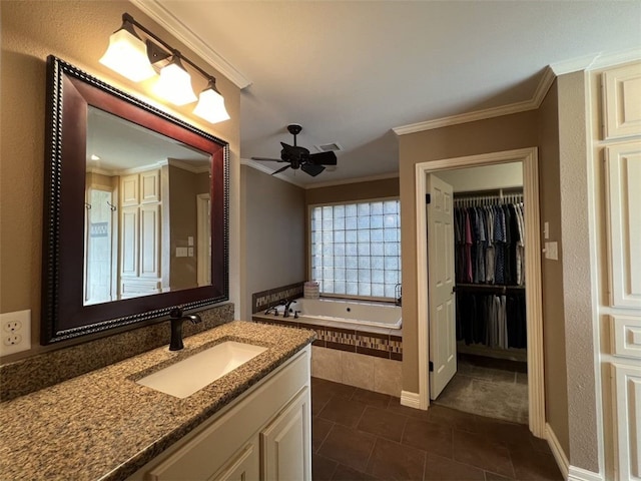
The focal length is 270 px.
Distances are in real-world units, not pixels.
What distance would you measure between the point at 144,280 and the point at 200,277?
290 millimetres

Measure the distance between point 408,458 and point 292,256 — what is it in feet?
9.34

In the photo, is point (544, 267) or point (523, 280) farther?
point (523, 280)

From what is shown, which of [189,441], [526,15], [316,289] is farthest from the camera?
[316,289]

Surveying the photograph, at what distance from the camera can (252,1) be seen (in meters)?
1.16

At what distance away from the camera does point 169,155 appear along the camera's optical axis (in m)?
1.31

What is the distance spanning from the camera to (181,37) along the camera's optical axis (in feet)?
4.35

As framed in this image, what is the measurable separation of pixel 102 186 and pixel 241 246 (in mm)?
2140

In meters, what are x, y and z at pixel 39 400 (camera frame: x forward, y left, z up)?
(0.77, 0.81, -0.46)

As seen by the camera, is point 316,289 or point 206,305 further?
point 316,289

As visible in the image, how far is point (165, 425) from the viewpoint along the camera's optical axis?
68cm

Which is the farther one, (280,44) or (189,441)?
(280,44)

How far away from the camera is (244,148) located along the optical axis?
2.88 meters

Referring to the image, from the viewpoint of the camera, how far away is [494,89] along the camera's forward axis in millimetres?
1820

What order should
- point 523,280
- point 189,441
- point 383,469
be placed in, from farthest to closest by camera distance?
point 523,280 → point 383,469 → point 189,441

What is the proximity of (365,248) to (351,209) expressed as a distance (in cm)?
64

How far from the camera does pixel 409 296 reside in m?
2.33

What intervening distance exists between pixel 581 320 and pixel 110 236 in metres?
2.39

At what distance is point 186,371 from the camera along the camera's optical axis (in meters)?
1.15

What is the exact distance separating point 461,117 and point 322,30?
1408 mm

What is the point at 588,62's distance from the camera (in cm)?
151

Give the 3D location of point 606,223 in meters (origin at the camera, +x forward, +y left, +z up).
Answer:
(1.48, -1.57, 0.09)

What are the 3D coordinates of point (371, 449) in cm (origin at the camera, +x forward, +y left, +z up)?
(185, -35, -143)
